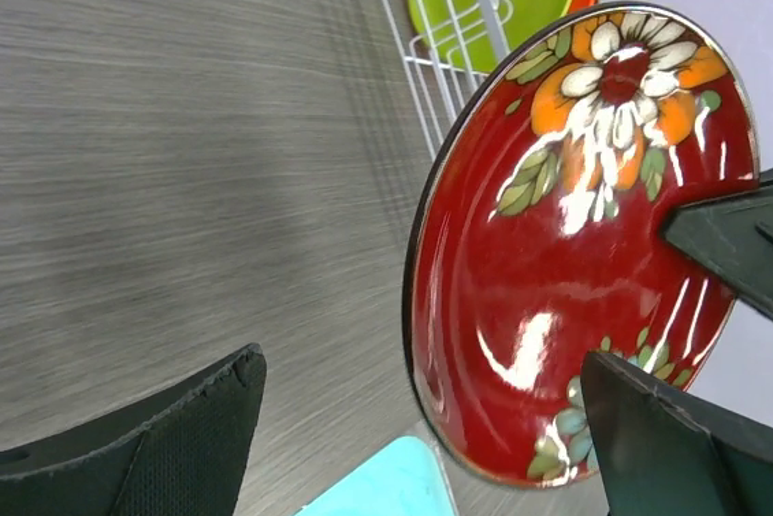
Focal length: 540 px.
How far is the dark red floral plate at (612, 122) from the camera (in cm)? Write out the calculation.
True size ≈ 14.7 cm
Edges: (527, 485), (625, 5)
Size in pixels = sqrt((625 - 527)^2 + (485 - 5)^2) = 490 px
Depth = focal length * true size / size in pixels = 540 * 14.7 / 490 = 16.2 cm
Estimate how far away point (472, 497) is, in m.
0.424
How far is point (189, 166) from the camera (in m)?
0.284
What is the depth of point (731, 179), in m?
0.197
